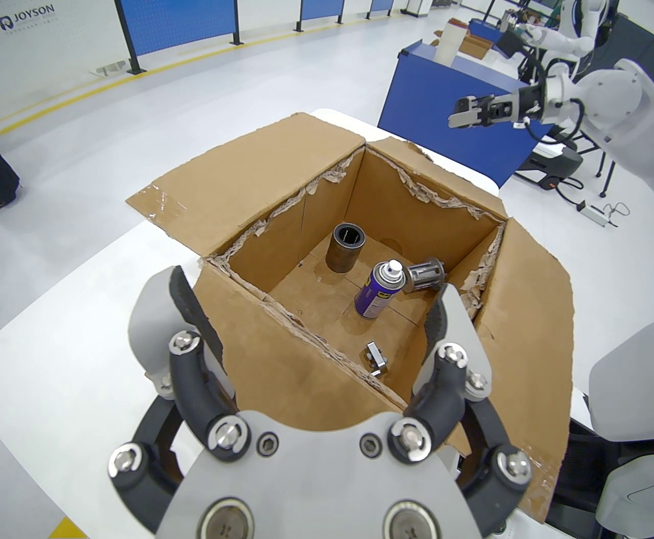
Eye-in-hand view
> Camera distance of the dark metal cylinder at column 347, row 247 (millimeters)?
358
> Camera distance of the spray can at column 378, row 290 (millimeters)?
314
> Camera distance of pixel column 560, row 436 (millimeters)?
187
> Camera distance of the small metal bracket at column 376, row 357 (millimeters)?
325
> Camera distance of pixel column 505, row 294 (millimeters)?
242
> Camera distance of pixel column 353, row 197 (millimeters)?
440
